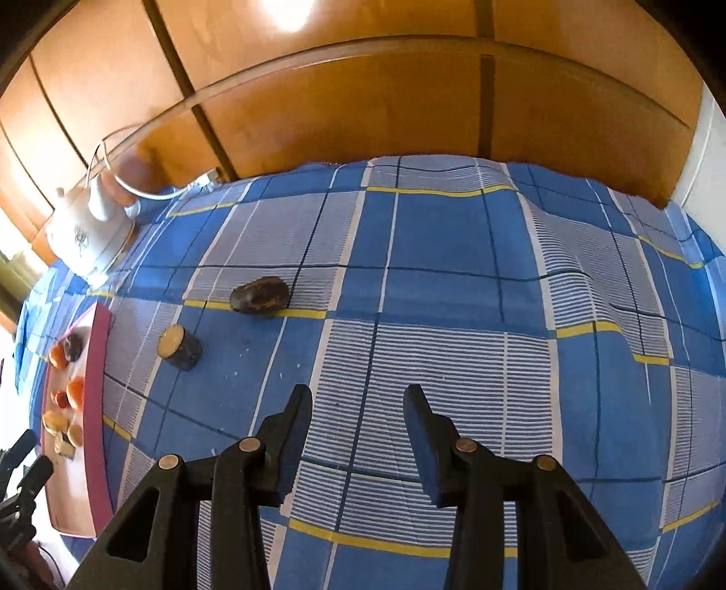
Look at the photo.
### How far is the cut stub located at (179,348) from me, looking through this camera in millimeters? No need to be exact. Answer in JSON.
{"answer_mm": 200}

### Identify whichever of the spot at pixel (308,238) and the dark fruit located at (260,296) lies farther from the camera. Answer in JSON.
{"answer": "spot at pixel (308,238)"}

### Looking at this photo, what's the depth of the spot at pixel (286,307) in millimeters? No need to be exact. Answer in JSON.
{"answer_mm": 229}

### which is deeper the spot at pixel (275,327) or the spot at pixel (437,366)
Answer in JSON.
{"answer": "spot at pixel (275,327)"}

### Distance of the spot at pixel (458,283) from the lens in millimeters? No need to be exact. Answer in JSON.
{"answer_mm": 209}

